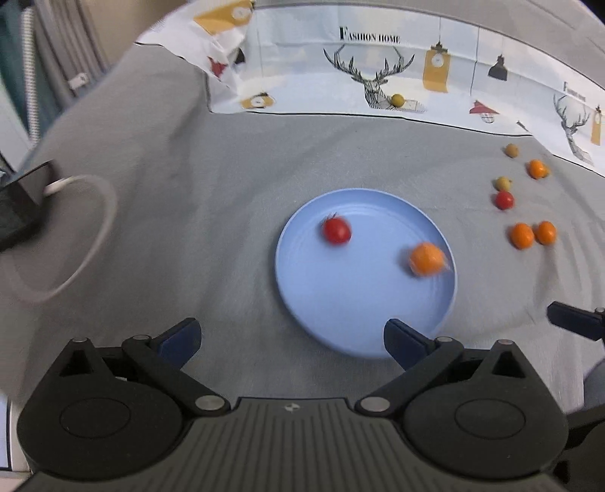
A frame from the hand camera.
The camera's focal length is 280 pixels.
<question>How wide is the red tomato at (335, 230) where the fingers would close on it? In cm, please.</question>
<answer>3.1 centimeters</answer>
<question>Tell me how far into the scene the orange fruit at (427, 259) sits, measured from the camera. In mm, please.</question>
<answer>273 millimeters</answer>
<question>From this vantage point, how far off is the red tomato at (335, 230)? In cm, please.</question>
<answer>29.7 centimeters</answer>
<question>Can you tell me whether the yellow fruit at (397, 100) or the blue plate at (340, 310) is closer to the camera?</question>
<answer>the blue plate</answer>
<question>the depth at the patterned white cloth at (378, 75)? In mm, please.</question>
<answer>494 millimeters</answer>
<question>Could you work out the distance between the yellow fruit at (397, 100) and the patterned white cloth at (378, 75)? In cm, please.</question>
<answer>9.6 centimeters</answer>
